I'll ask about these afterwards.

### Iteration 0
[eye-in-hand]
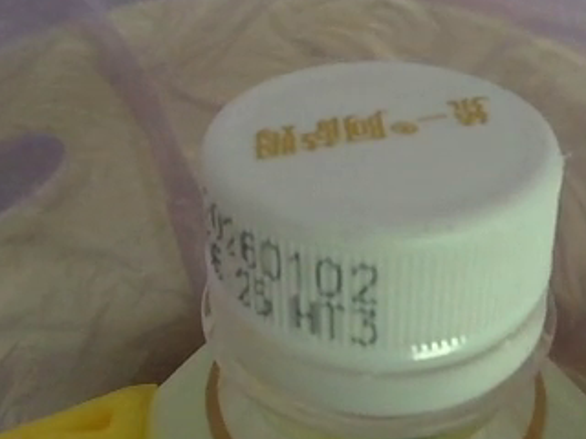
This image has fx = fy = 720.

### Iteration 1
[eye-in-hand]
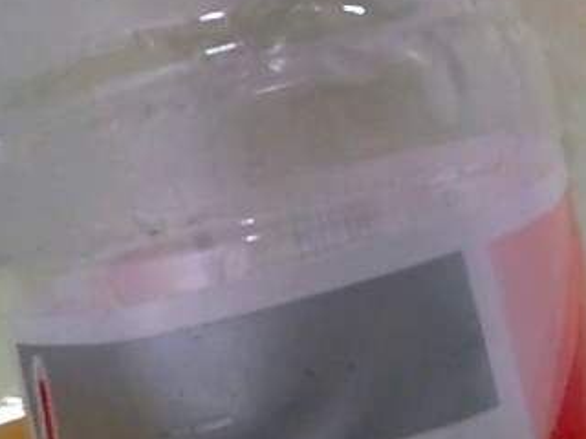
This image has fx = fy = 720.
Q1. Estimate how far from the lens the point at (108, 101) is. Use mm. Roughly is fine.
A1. 137 millimeters.

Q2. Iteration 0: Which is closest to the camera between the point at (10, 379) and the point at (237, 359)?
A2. The point at (237, 359).

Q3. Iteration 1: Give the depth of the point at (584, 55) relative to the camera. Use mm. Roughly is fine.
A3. 144 millimeters.

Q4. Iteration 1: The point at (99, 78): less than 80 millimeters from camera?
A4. No.

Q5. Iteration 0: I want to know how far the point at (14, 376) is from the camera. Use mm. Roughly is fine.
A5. 269 millimeters.

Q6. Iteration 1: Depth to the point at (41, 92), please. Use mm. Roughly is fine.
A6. 139 millimeters.

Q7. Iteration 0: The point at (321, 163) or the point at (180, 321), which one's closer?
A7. The point at (321, 163).

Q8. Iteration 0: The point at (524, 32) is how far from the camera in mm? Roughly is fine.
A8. 171 millimeters.

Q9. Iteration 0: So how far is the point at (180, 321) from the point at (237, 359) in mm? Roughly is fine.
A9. 263 millimeters.

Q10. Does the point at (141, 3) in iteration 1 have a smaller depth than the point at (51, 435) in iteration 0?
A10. No.

